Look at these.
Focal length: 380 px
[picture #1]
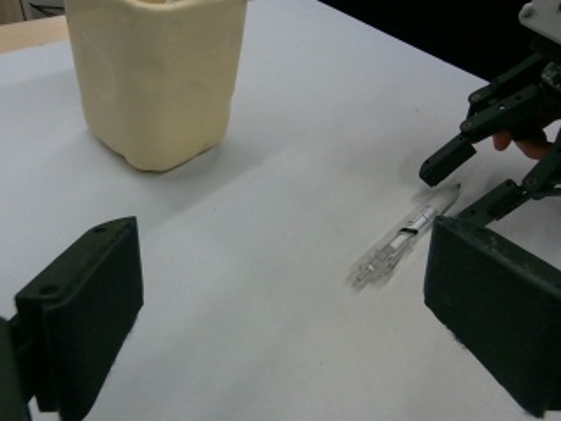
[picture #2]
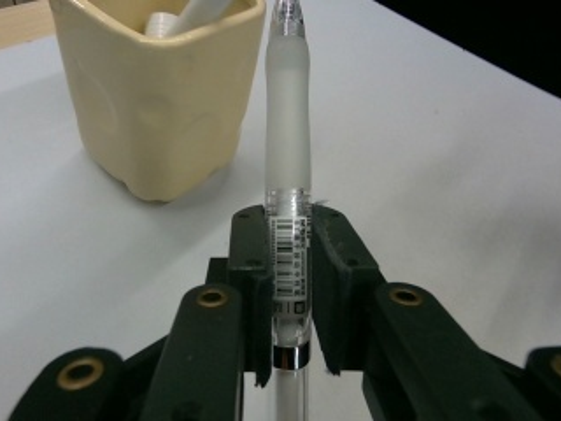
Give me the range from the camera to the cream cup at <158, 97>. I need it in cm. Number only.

17

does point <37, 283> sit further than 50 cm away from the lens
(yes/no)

no

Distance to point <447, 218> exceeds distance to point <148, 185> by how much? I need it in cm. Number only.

8

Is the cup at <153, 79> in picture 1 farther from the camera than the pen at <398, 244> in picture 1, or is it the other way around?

pen

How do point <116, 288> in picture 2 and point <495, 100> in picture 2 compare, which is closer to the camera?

point <116, 288> in picture 2

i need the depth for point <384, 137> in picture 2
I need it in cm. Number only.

33

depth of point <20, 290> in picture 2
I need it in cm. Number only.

19

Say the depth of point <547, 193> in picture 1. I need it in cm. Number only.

24

